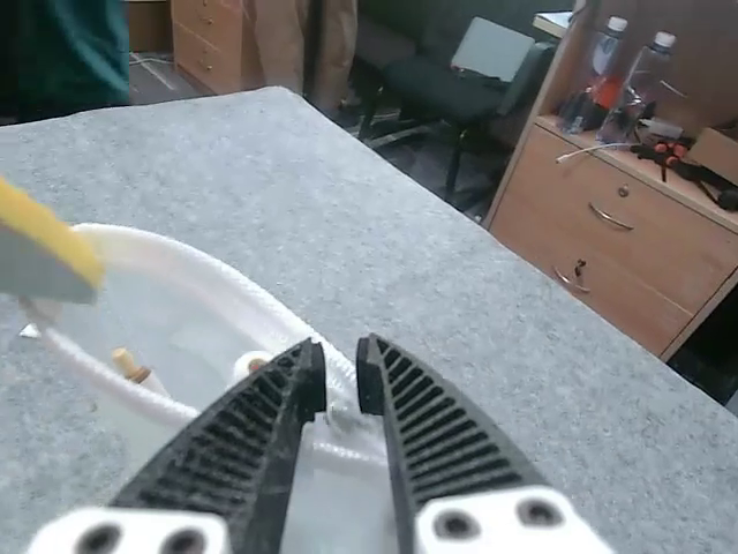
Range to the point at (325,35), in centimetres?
The camera is 166 centimetres from the point at (325,35).

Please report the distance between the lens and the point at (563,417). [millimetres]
380 millimetres, roughly.

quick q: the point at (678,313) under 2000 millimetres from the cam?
Yes

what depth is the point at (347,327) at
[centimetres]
I'd say 40 centimetres.

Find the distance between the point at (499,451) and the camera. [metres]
It's roughly 0.09 metres from the lens.

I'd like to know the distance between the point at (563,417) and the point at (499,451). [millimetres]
They're about 323 millimetres apart.

